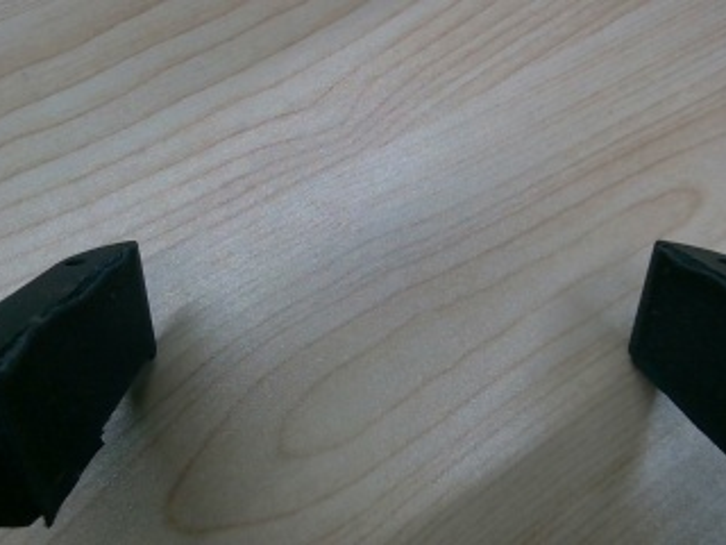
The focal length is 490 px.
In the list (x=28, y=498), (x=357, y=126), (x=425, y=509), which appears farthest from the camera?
(x=357, y=126)

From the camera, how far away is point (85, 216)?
10.7 centimetres

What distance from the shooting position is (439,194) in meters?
0.11

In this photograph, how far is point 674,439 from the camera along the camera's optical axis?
9.4 cm

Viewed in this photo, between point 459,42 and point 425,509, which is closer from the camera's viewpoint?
point 425,509

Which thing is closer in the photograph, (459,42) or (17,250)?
(17,250)

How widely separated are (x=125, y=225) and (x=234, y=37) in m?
0.06

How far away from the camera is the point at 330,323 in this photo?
101mm

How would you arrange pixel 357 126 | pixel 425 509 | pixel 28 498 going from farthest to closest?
pixel 357 126, pixel 425 509, pixel 28 498

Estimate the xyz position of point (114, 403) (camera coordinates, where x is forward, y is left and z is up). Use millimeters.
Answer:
(75, 38, -20)

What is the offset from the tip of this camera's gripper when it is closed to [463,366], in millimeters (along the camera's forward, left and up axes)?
(-14, -11, -17)

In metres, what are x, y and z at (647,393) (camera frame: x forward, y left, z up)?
(0.097, -0.056, -0.024)

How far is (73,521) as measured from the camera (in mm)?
88

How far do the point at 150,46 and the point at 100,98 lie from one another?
19mm

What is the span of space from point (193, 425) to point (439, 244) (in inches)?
2.43

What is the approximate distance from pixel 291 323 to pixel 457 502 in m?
0.05

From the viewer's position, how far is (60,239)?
0.10 metres

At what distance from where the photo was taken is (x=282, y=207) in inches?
4.29

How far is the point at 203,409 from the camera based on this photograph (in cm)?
9.5

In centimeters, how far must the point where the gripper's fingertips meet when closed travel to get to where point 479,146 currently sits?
3.7

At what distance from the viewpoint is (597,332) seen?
0.10 meters

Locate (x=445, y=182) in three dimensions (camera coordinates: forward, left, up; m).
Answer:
(0.112, -0.019, 0.020)

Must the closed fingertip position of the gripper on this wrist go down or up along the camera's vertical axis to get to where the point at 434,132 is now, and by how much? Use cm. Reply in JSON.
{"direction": "up", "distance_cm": 3.5}

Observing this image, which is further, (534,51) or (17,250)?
(534,51)

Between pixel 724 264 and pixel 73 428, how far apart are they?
0.314ft

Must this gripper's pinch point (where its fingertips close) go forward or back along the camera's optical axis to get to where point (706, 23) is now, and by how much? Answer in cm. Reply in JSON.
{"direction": "forward", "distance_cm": 1.9}

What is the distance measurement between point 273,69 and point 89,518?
0.343 ft
